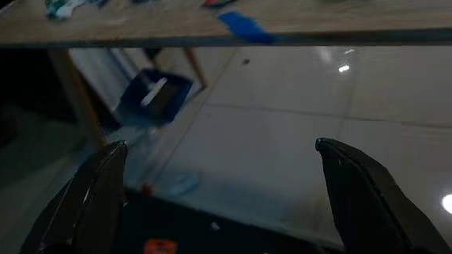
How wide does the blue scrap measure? ~2.0cm
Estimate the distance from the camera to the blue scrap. ~28.2cm
